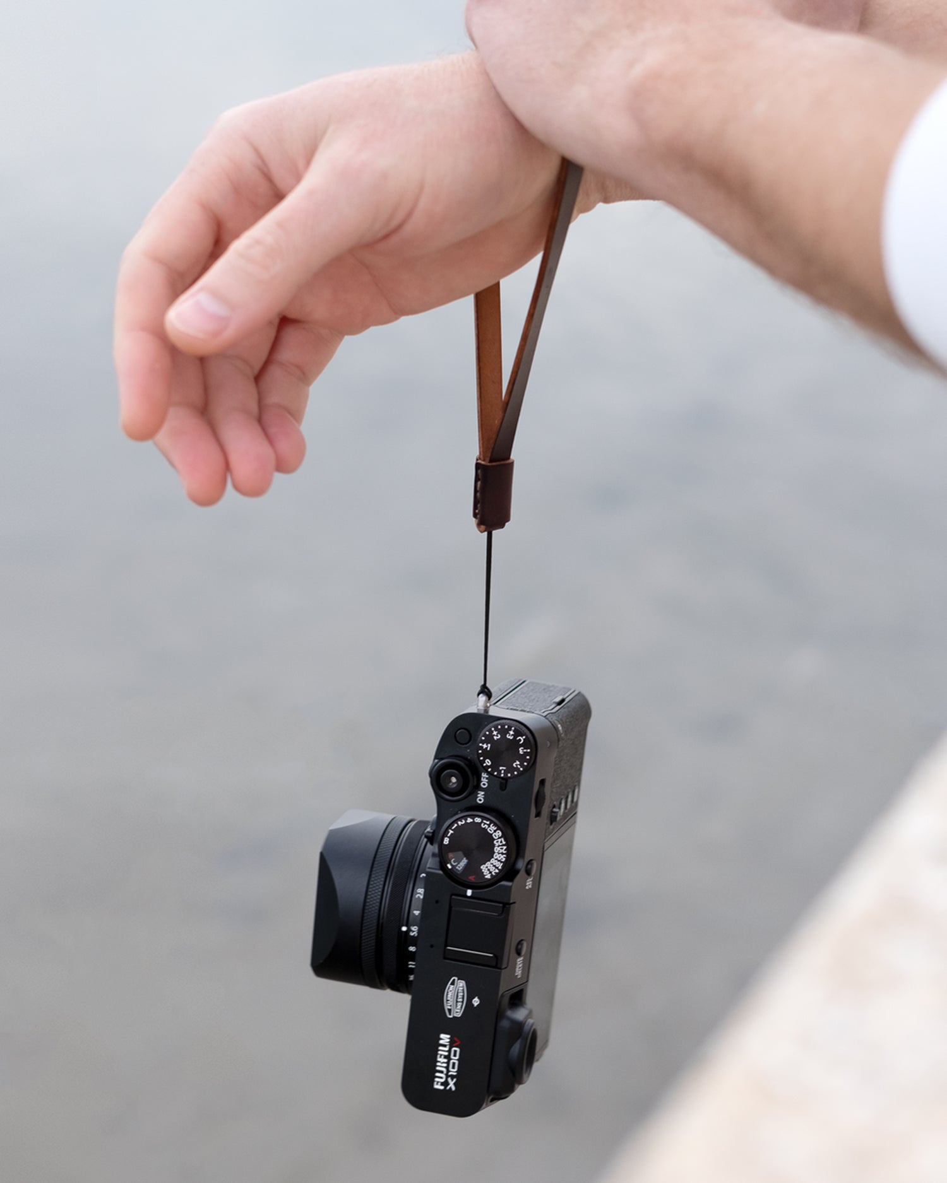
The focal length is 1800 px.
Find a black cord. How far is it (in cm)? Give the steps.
Pixel: (487, 613)
Edge pixels: (484, 693), (490, 530)
Size in the image = √((490 − 484)² + (693 − 530)²) = 163 px
True size ≈ 4.6 cm
Depth = focal length × true size ÷ size in the image = 1800 × 4.6 ÷ 163 = 50.8 cm
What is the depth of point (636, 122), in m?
0.392
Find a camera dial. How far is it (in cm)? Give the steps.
Pixel: (477, 850)
Edge pixels: (438, 846), (515, 852)
Size in the image = √((515 − 438)² + (852 − 846)²) = 77 px
True size ≈ 2.2 cm
Depth = focal length × true size ÷ size in the image = 1800 × 2.2 ÷ 77 = 51.4 cm
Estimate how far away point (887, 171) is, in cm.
34.7
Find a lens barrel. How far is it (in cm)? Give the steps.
Pixel: (369, 899)
Edge pixels: (359, 984), (378, 814)
Size in the image = √((378 − 359)² + (984 − 814)²) = 171 px
True size ≈ 5.1 cm
Depth = focal length × true size ÷ size in the image = 1800 × 5.1 ÷ 171 = 53.7 cm
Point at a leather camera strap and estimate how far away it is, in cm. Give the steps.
Pixel: (511, 401)
Edge pixels: (478, 704), (564, 160)
Size in the image = √((564 − 478)² + (704 − 160)²) = 551 px
True size ≈ 14.3 cm
Depth = focal length × true size ÷ size in the image = 1800 × 14.3 ÷ 551 = 46.7 cm
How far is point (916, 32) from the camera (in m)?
0.466
